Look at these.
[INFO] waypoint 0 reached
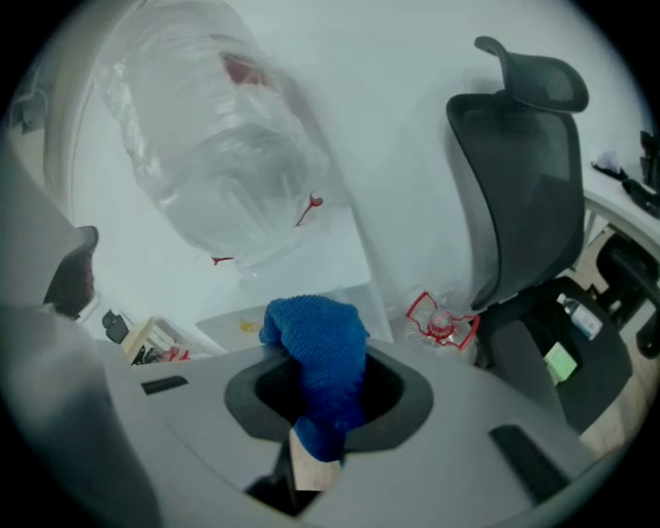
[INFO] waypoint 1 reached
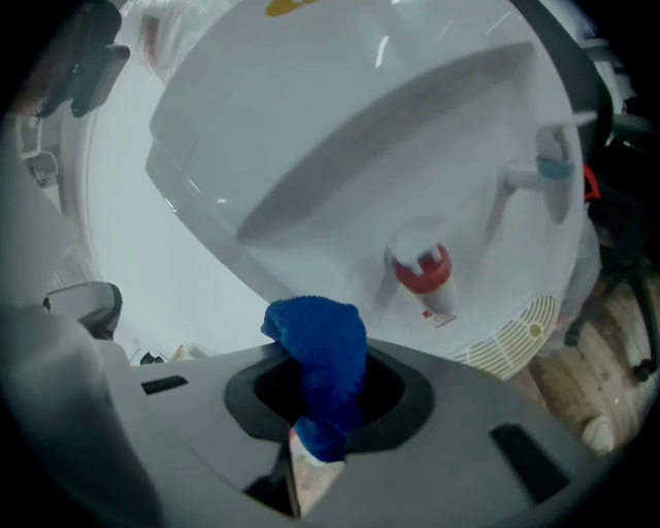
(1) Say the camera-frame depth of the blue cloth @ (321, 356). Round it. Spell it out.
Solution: Five centimetres.
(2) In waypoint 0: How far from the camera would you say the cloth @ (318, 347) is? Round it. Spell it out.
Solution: Six centimetres.
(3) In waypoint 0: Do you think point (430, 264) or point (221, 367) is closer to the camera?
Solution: Point (221, 367).
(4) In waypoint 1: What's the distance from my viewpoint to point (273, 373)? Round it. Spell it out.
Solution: Five centimetres.
